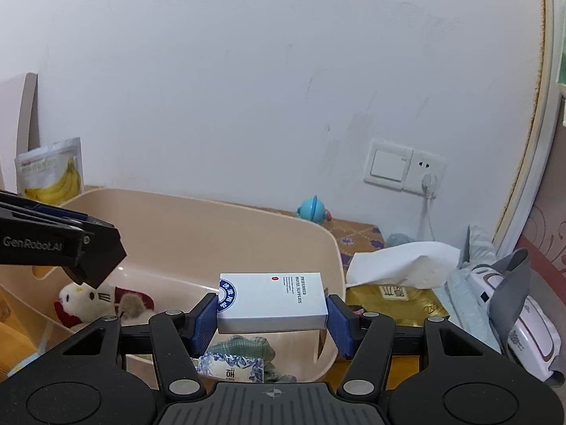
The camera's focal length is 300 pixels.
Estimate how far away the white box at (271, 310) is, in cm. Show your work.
Actual size: about 3.0 cm
Endpoints: (271, 273), (272, 332)
Size in pixels = sqrt((272 - 271)^2 + (332 - 273)^2) = 59 px
Depth = focal length * actual size / size in pixels = 300 * 3.0 / 59 = 15.3 cm
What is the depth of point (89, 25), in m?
0.423
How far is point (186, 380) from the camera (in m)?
0.060
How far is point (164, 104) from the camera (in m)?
0.516
